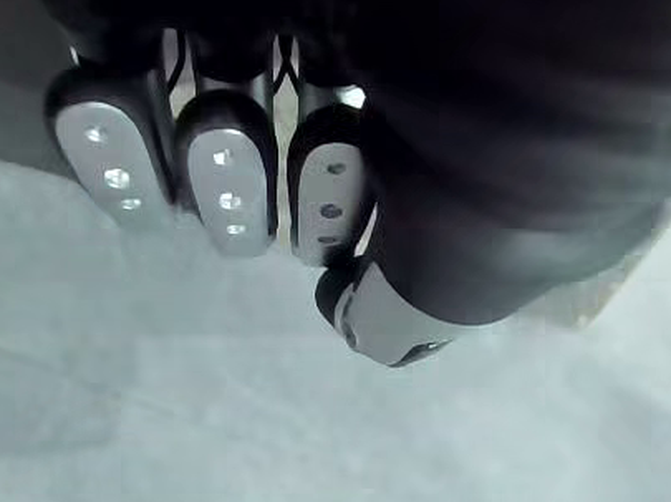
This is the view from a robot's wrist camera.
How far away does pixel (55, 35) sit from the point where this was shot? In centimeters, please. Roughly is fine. 19 cm.
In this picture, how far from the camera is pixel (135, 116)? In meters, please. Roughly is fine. 0.09 m.
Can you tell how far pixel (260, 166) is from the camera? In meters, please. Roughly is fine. 0.10 m.
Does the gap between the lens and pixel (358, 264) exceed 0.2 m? No.
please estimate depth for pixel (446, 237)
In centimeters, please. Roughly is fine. 7 cm.
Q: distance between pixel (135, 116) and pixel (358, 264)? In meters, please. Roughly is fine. 0.05 m.
